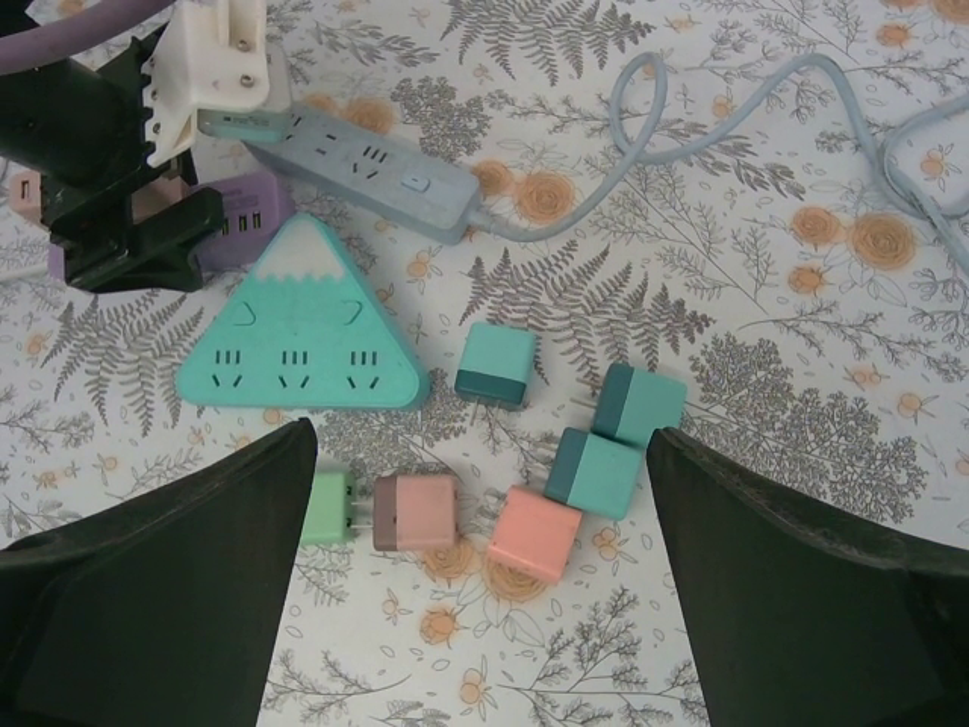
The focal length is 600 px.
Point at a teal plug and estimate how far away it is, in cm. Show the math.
Pixel: (594, 476)
Edges: (554, 461), (635, 488)
Size in the image = √((635 − 554)² + (488 − 461)²) = 85 px
True size ≈ 4.6 cm
Depth = focal length × true size / size in the image = 600 × 4.6 / 85 = 32.5 cm
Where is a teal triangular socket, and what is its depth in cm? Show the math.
Pixel: (305, 336)
Edges: (233, 296), (386, 408)
Size in the image = √((386 − 233)² + (408 − 296)²) = 190 px
True size ≈ 11.7 cm
Depth = focal length × true size / size in the image = 600 × 11.7 / 190 = 36.9 cm
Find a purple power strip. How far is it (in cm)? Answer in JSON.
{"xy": [258, 203], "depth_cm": 38.9}
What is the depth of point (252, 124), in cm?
29.0
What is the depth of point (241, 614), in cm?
10.5
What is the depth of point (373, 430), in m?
0.371
